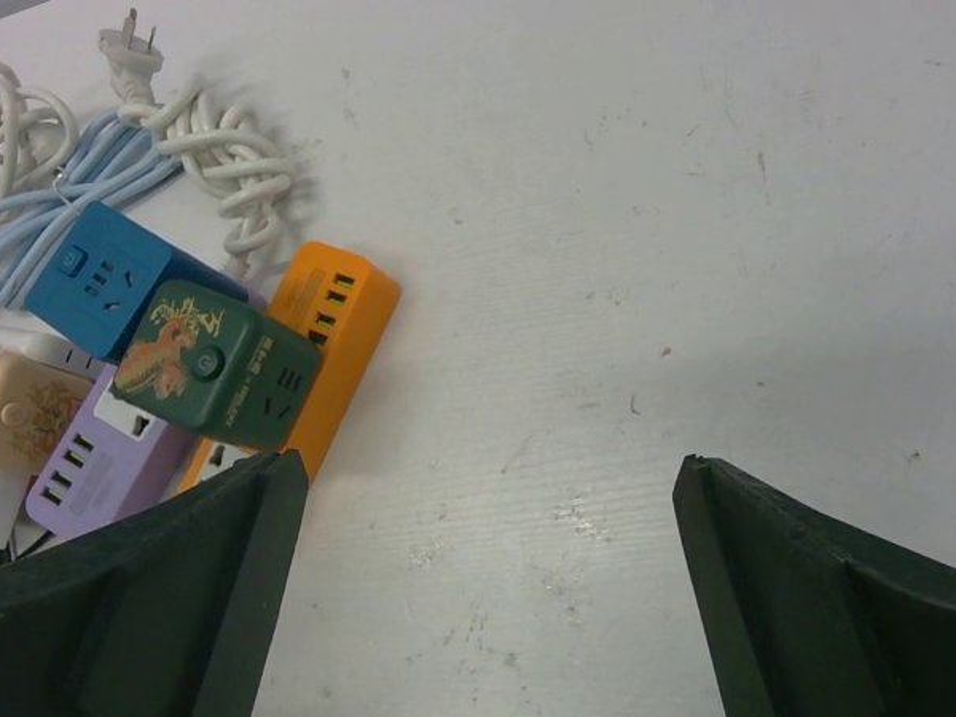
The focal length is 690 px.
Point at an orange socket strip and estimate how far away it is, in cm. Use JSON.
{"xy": [335, 298], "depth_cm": 33.9}
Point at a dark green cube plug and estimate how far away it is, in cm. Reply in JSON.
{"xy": [217, 370], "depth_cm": 27.6}
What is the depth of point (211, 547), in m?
0.104
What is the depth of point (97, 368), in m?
0.392
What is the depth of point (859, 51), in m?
0.320
